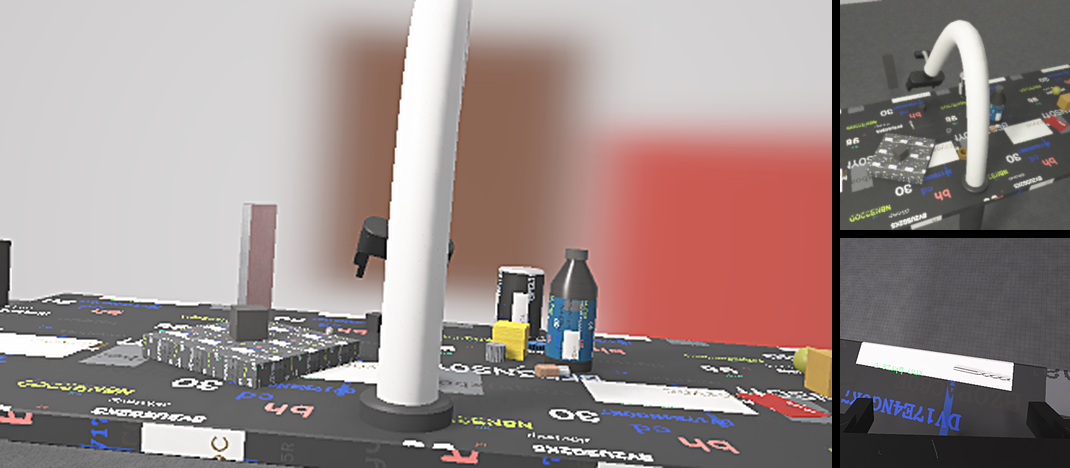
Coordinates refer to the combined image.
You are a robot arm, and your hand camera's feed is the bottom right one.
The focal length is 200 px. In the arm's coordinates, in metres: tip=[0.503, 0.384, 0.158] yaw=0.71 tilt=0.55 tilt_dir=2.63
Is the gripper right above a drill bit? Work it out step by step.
Drill bit: pixel (978, 373)
Where the gripper would land: (958, 408)
Offset right in the picture ~ 0.022 m
Offset up in the picture ~ 0.033 m
Picture right, in the arm's axes = (cos(yaw), sin(yaw)) = (cos(0.71), sin(0.71)) = (0.758, 0.652)
Picture up, in the arm's axes = (-sin(yaw), cos(yaw)) = (-0.652, 0.758)
Move = offset right * picture right + offset up * picture up = 0.022 * (0.758, 0.652) + 0.033 * (-0.652, 0.758) = (-0.005, 0.039) m
New position = tip + move = (0.503, 0.384) + (-0.005, 0.039) = (0.498, 0.423) m
Distance to move = sqrt((-0.005)**2 + 0.039**2) = 0.039 m
Lined up (within 0.02 m)? 0.039 >= 0.02, so no
